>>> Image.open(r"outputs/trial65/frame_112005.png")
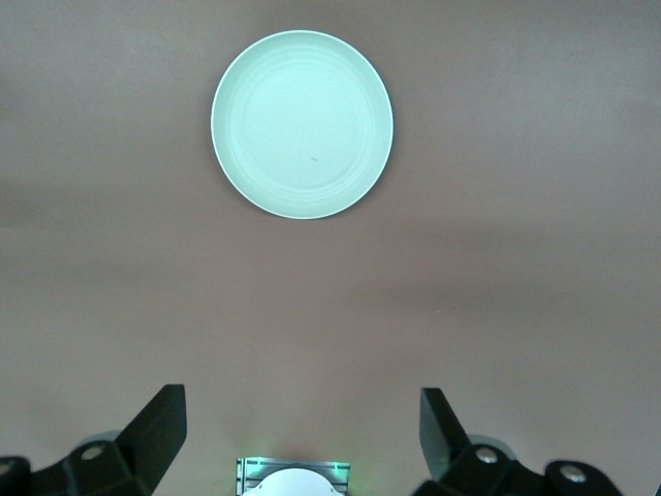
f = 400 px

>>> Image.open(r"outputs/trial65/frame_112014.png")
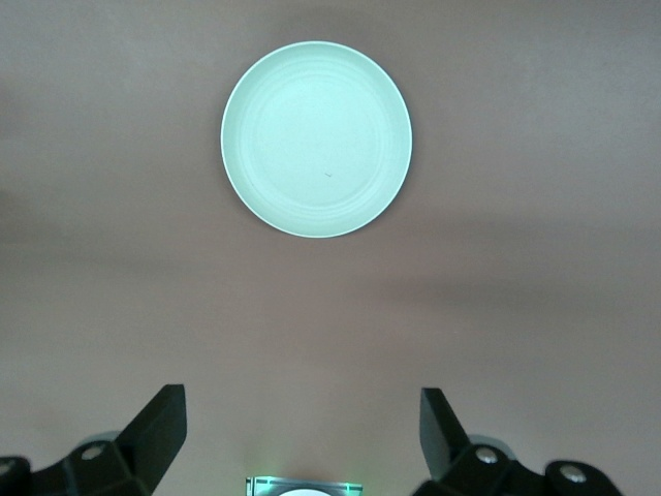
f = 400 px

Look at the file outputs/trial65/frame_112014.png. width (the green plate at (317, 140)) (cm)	22.6
